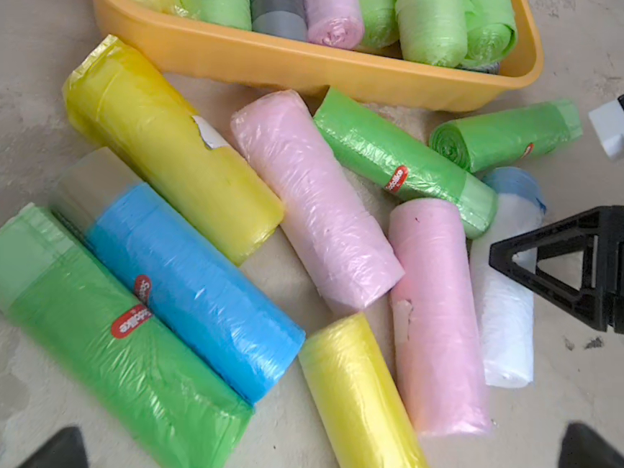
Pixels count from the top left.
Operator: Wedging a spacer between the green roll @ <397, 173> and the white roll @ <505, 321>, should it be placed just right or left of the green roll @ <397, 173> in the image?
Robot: right
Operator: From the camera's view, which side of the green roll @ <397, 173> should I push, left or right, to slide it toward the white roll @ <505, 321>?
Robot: left
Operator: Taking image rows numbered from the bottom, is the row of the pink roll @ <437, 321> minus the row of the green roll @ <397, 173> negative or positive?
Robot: negative
